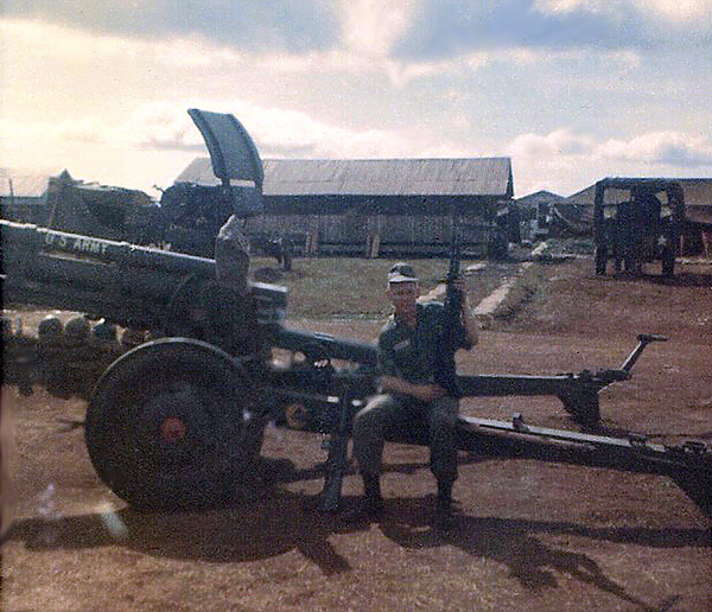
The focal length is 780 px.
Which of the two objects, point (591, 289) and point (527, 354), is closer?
point (527, 354)

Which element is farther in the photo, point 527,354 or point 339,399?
point 527,354

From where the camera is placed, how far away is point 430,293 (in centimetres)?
1525

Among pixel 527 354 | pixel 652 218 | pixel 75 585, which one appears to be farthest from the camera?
pixel 652 218

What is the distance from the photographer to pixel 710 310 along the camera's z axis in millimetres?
14086

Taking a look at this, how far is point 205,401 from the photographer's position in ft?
14.3

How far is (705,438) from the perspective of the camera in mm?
5992

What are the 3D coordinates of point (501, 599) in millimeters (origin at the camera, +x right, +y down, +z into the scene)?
(626, 1264, 3355)

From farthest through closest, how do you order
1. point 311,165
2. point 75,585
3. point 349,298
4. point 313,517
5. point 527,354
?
point 311,165 > point 349,298 > point 527,354 > point 313,517 > point 75,585

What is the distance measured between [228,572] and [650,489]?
107 inches

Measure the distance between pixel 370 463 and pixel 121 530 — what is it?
138 cm

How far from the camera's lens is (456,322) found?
4.59 m

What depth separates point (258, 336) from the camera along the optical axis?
5172 mm

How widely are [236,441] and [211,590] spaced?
1.01 metres

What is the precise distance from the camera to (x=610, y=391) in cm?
768

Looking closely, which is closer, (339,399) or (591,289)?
(339,399)

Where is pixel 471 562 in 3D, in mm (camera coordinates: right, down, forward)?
(553, 1229, 3729)

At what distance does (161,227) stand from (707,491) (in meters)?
6.89

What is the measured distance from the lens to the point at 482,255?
2683 centimetres

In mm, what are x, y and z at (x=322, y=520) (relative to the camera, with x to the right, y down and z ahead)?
(-187, 1183, 4305)

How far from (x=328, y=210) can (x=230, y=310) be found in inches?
1029

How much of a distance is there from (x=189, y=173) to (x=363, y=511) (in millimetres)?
30022

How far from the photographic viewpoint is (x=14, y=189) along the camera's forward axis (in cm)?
2986
